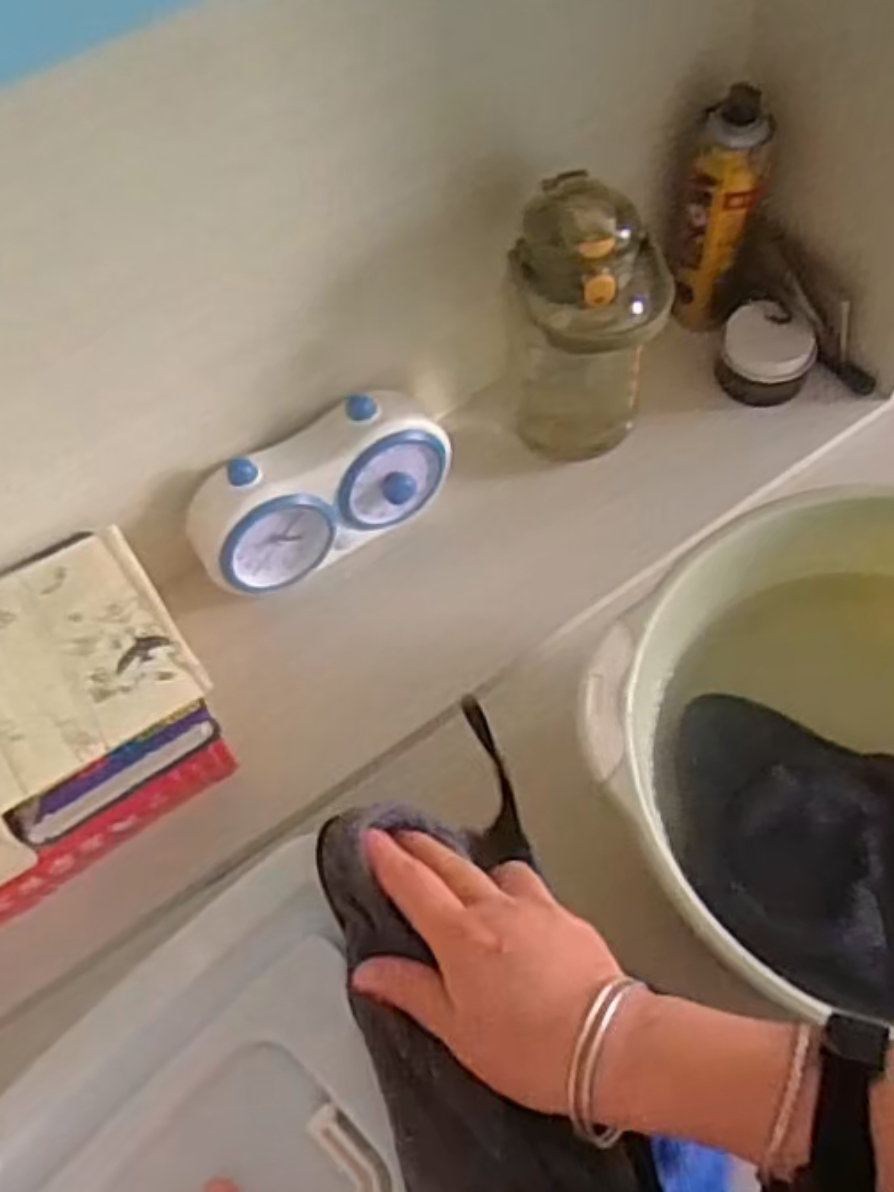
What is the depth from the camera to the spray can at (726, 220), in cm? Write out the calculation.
Opposite edges: (749, 83), (684, 325)
Physical size across the view ≈ 17.2 cm
Size in pixels = √((749 - 684)² + (325 - 83)²) = 251 px
Focal length ≈ 1040 px
Depth = focal length × physical size / size in pixels = 1040 × 17.2 / 251 = 71.3 cm
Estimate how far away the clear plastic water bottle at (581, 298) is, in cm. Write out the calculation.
Opposite edges: (583, 169), (583, 461)
Physical size across the view ≈ 18.5 cm
Size in pixels = 461 - 169 = 292 px
Depth = focal length × physical size / size in pixels = 1040 × 18.5 / 292 = 65.9 cm
